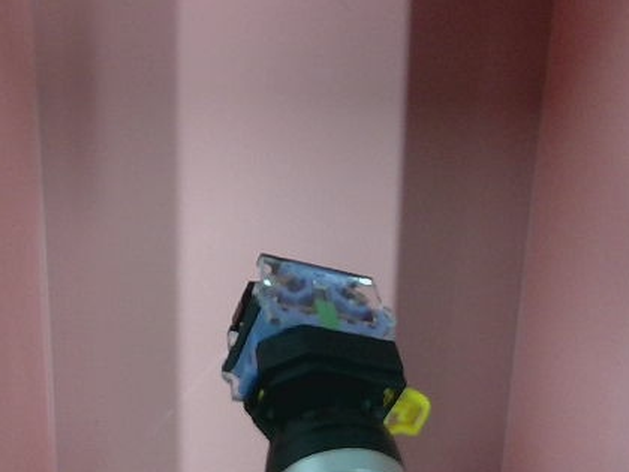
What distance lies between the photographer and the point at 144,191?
303 mm

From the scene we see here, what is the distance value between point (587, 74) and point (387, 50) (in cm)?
8.1

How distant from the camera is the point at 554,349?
29.9 centimetres

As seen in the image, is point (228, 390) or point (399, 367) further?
point (228, 390)

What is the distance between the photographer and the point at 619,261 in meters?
0.26

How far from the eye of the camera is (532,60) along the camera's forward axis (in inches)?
12.11

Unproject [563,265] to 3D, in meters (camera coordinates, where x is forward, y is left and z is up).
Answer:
(0.293, -0.104, -0.013)

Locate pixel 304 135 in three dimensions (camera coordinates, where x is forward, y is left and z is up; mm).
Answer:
(306, 4, 44)

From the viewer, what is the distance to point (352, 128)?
1.007 feet

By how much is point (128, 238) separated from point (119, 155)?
0.121 ft

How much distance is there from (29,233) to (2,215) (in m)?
0.03

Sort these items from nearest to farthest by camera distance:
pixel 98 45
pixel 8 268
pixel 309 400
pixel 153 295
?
pixel 309 400
pixel 8 268
pixel 98 45
pixel 153 295

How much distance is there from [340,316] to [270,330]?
19 millimetres

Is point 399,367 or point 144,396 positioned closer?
point 399,367

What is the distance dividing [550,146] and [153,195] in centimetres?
17.3

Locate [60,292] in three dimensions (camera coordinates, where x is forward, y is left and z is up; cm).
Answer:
(30.7, 11.4, -2.5)

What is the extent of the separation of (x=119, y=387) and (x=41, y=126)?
12.2 cm

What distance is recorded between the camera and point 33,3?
11.24 inches

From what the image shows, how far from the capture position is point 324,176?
30.9cm

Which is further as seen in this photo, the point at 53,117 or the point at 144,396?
the point at 144,396

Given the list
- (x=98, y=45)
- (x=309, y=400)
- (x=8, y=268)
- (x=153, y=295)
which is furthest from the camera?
(x=153, y=295)

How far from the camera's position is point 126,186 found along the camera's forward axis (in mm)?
302

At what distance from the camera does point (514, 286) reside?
1.068 ft
